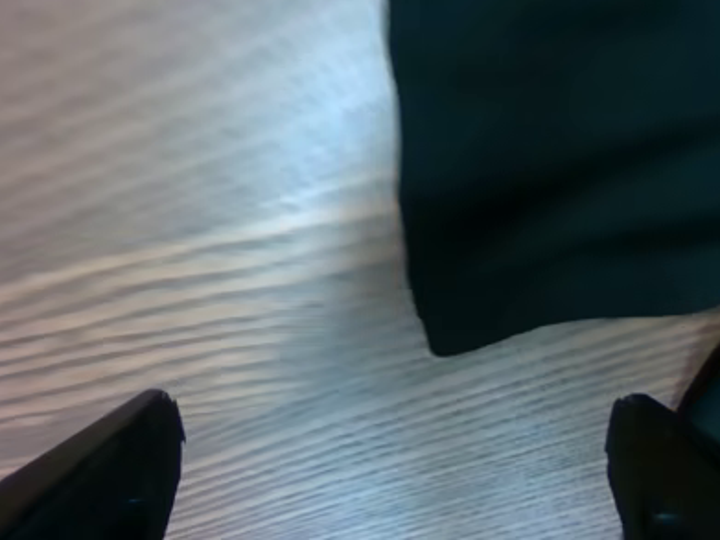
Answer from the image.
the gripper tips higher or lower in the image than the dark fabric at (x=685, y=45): lower
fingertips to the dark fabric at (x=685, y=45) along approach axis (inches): 5.0
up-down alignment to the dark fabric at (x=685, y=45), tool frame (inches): up by 1.5
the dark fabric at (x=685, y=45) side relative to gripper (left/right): right
